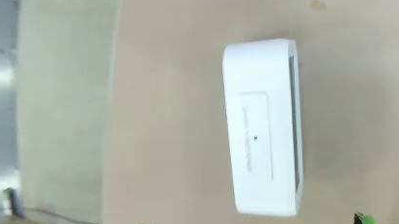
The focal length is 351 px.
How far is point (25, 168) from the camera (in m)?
1.567
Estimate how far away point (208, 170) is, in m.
0.341
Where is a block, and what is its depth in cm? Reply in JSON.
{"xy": [266, 125], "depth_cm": 24.5}
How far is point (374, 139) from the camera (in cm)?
29.6
